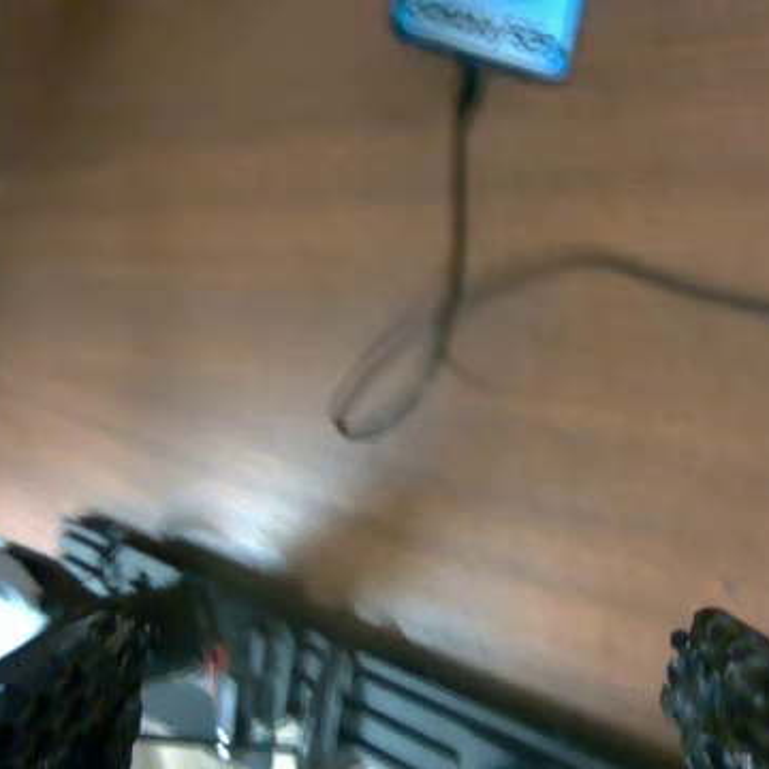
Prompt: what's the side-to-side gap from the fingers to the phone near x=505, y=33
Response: Best guess: 0.039 m right.

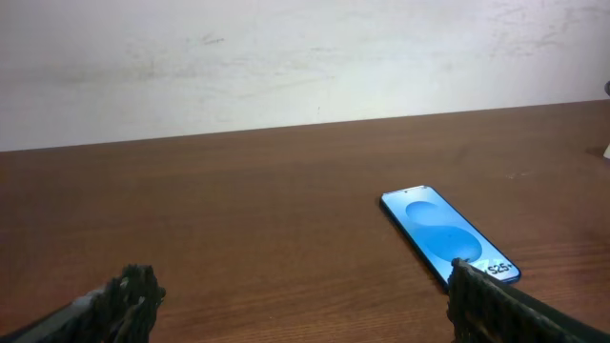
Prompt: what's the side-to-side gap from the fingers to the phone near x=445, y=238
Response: Best guess: 0.150 m right.

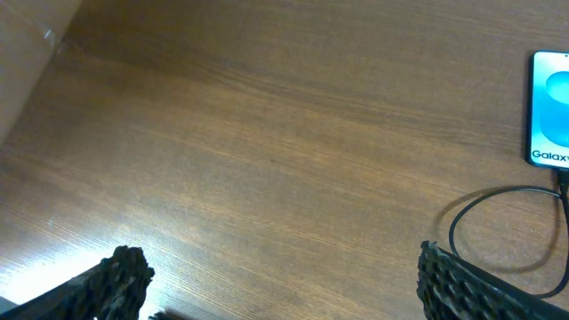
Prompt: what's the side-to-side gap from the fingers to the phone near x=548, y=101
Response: Best guess: 0.329 m right.

